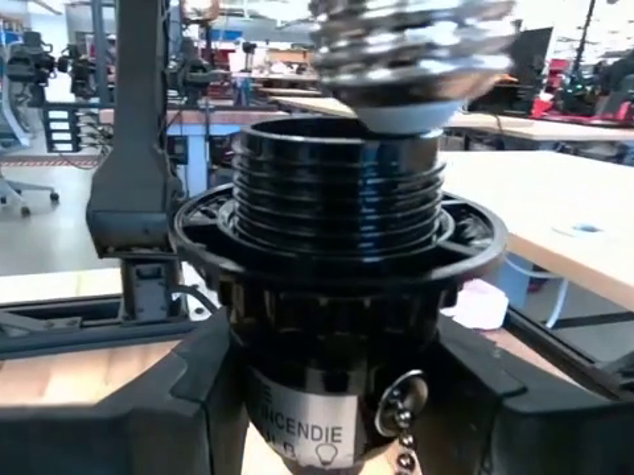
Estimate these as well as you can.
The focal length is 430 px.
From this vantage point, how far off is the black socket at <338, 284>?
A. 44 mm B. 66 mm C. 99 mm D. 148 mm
B
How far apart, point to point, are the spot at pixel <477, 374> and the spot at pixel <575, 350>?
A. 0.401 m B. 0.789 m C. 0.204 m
A
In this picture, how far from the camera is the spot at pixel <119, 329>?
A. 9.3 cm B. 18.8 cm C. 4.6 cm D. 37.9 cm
D
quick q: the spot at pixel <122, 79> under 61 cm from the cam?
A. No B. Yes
B
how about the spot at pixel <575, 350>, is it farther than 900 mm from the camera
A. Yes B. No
B
